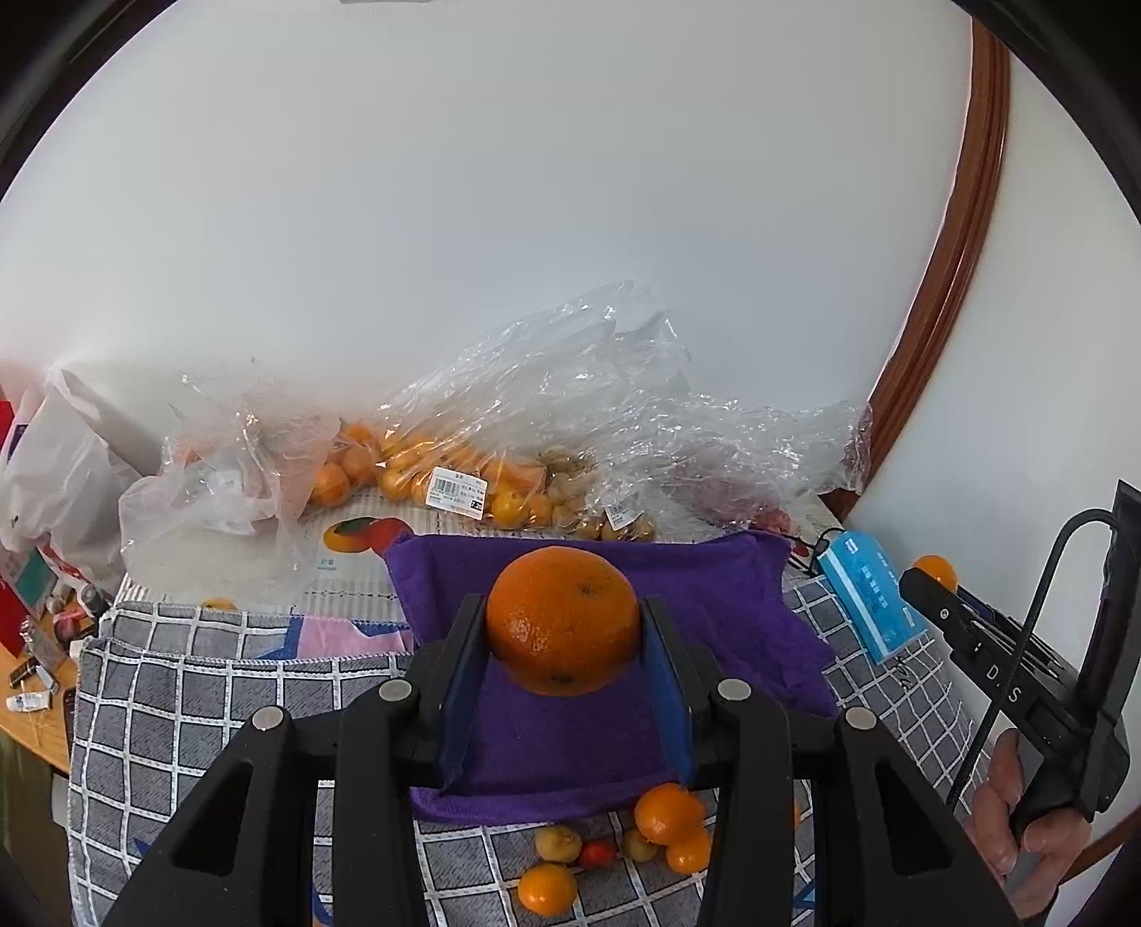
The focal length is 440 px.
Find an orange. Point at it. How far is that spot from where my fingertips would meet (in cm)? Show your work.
Where the fingertips would meet: pixel (560, 609), depth ≈ 13.1 cm
Orange: pixel (564, 625), depth ≈ 10.0 cm
Forward = object depth − fingertip depth = 10.0 − 13.1 = -3.1 cm
Right of the fingertips ≈ 0.1 cm
Down from the fingertips ≈ -0.4 cm
Total distance = √(forward² + right² + down²) = √((-3.1)² + 0.1² + (-0.4)²) = 3.1 cm
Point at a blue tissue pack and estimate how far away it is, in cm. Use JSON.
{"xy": [857, 567], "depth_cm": 41.4}
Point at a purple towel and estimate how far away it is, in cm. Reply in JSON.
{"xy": [540, 758], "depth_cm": 25.1}
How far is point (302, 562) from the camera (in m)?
0.314
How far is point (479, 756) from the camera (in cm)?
24.1
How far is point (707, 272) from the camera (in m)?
0.411
